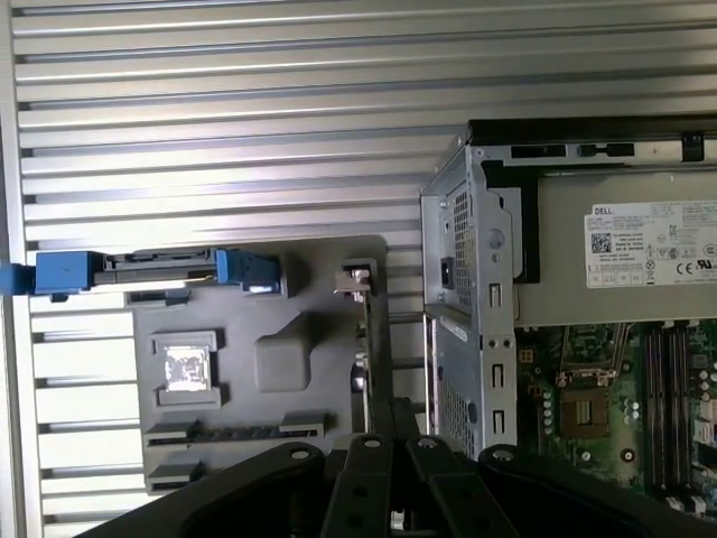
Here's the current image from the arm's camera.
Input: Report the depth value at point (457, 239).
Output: 0.309 m
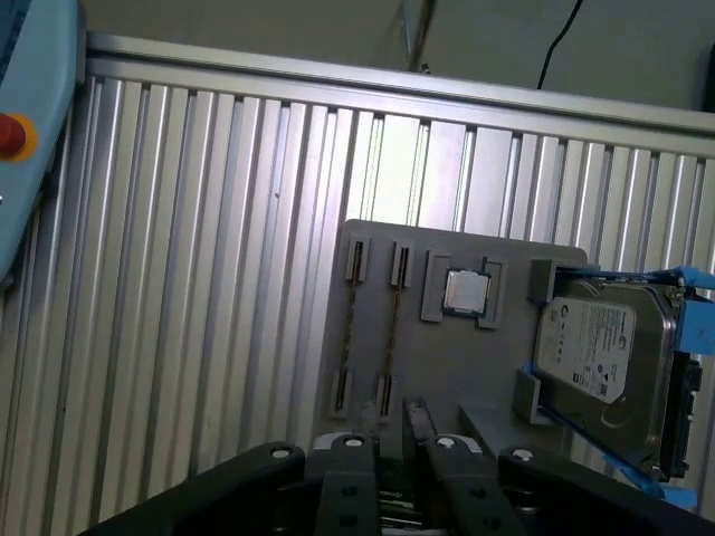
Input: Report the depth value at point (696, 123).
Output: 0.368 m
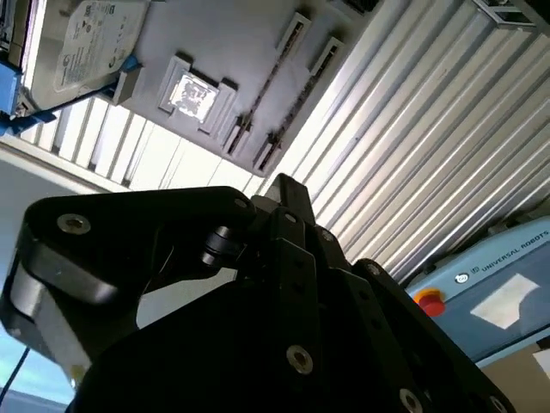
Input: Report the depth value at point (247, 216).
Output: 0.109 m
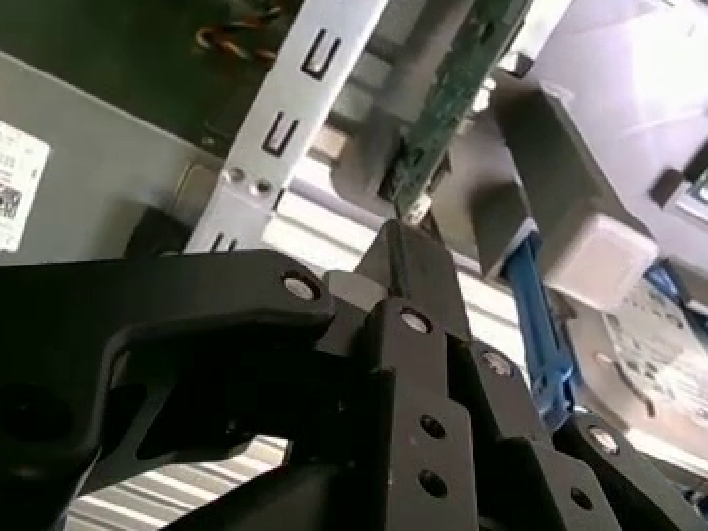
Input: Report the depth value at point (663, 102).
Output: 0.349 m
